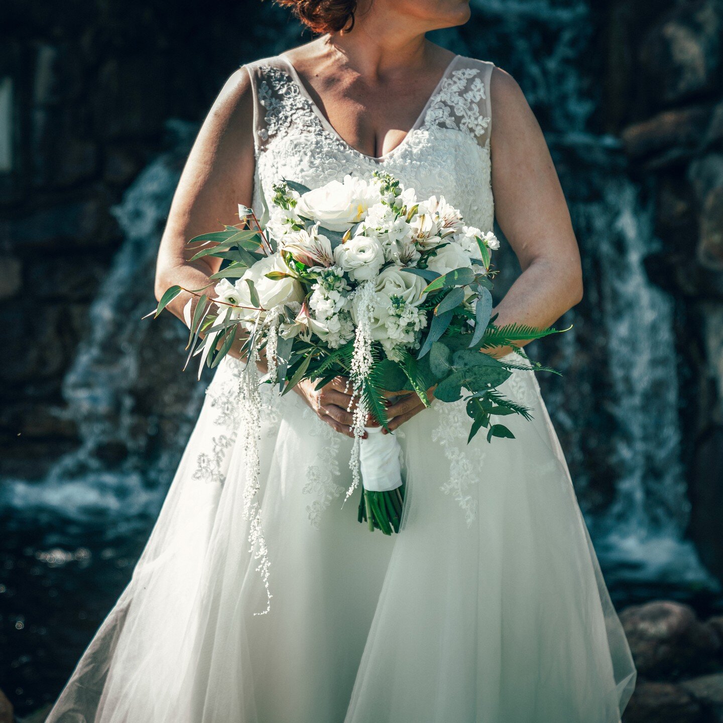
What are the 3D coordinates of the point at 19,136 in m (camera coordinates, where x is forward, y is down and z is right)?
(5.87, -1.70, -2.58)

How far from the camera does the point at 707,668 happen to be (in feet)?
11.0

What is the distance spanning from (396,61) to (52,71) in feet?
15.2

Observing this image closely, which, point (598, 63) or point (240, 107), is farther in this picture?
point (598, 63)

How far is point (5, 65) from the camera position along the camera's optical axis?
5.76m

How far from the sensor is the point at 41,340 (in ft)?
19.4

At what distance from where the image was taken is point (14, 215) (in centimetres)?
588

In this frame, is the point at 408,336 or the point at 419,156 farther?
the point at 419,156

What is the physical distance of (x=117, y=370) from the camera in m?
5.75

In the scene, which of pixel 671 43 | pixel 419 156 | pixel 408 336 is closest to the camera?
pixel 408 336

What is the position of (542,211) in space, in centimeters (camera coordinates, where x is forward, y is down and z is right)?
(200, -39, 47)

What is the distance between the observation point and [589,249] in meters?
5.09

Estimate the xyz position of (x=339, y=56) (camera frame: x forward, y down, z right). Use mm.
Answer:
(2127, -832, -61)

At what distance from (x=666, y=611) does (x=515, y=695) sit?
6.38 feet

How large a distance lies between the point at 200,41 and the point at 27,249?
2.18 metres

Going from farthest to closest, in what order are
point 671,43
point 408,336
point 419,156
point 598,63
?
point 598,63
point 671,43
point 419,156
point 408,336

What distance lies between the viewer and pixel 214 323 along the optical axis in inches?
63.1

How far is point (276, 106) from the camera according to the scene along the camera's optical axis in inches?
79.2

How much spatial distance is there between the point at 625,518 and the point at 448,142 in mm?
3685

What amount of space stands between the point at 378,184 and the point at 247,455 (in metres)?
0.64

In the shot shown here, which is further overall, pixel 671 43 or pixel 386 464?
pixel 671 43

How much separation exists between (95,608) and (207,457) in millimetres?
2481

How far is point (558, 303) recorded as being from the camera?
196 centimetres
